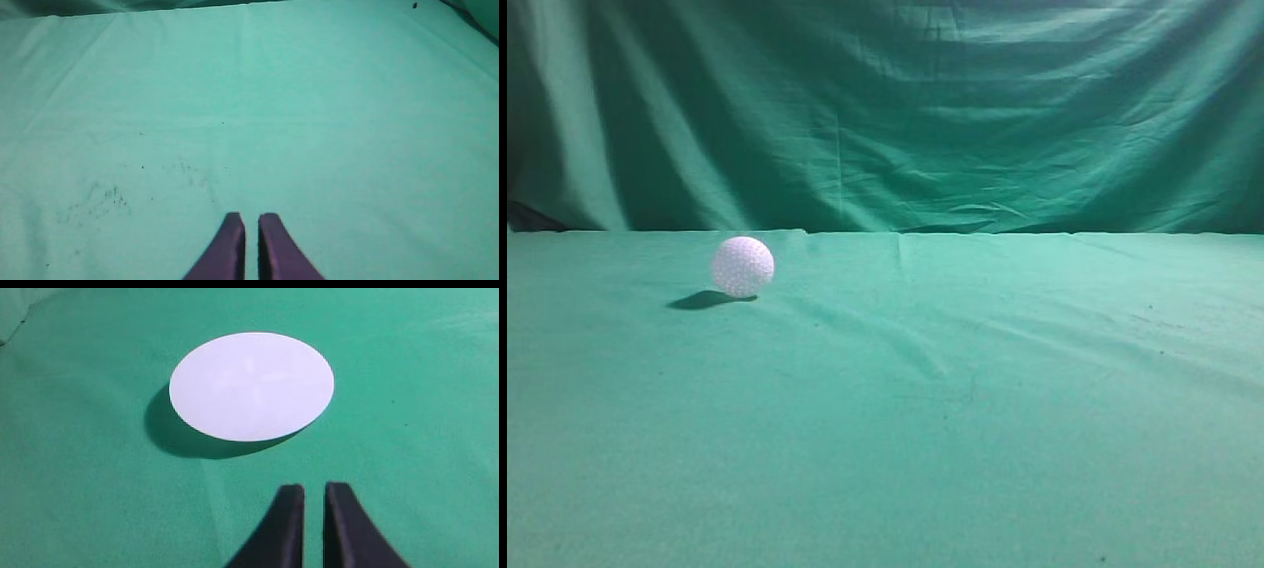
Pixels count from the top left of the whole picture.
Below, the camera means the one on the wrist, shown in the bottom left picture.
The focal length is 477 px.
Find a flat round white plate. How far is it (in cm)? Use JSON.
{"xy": [252, 384], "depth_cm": 34.9}
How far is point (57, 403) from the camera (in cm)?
36.6
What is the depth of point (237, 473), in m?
0.295
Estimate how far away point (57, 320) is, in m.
0.469
